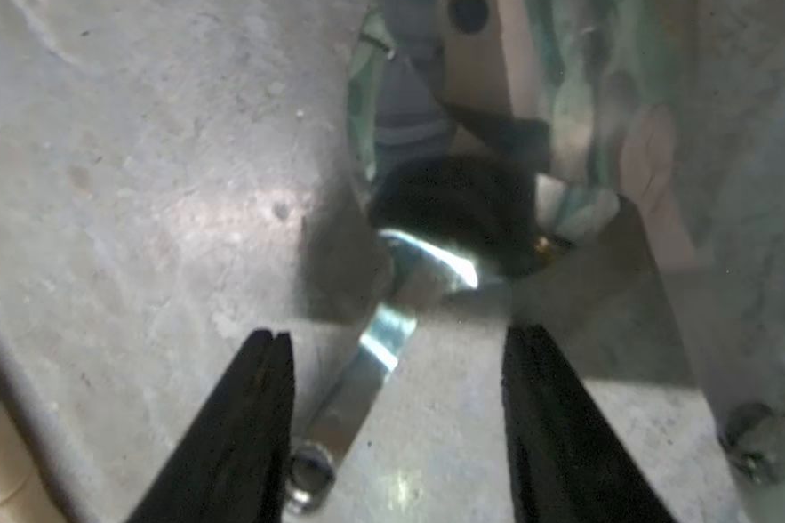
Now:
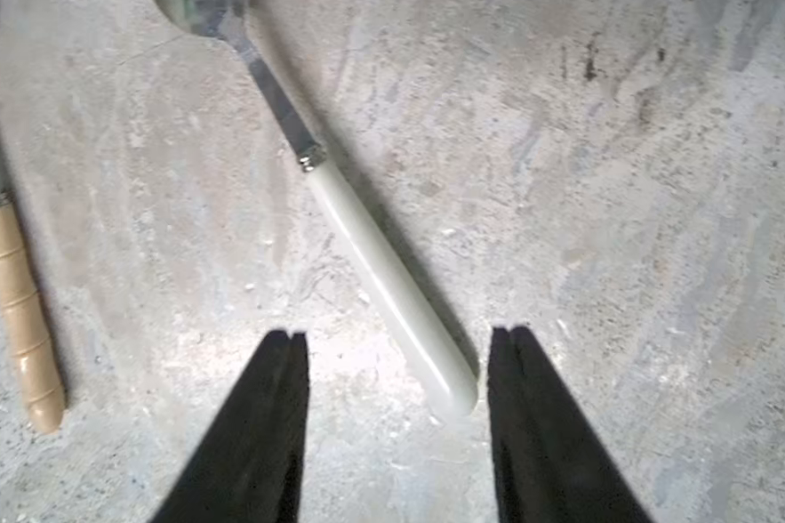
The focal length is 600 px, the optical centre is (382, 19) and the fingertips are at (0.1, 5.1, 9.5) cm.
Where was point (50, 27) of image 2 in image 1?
[29, 108]
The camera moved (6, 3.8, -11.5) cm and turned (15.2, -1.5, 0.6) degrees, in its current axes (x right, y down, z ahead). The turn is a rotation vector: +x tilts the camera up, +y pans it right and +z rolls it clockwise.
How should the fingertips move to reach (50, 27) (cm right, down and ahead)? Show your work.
Match in image 1: (29, 108)
Lens distortion: small
Without the rotation = (29, 108) rotated by (-15.2, 1.5, -0.6) degrees = (25, 283)
Shift in y = 283 - 27 = 256 px
Pixels from centre = 283 - 19 = 264 px
Depth = (focal length * move down - pixels from centre * move ahead) / shift = (600 * 3.8 - 264 * (-11.5)) / 256 = (2280 - (-3036)) / 256 = 5316 / 256 = 20.8 cm
Right of the camera = (x - centre x) * depth / focal length = (50 - 382) * 20.8 / 600 = -11.5 cm
Down from the camera = (y - centre y) * depth / focal length = (27 - 19) * 20.8 / 600 = 0.3 cm
Offset = (right, down, depth) - fingertips = (-11.5, 0.3, 20.8) - (0.1, 5.1, 9.5) = (-11.6, -4.8, 11.3) cm
Would closing now pinch that exact spot? no
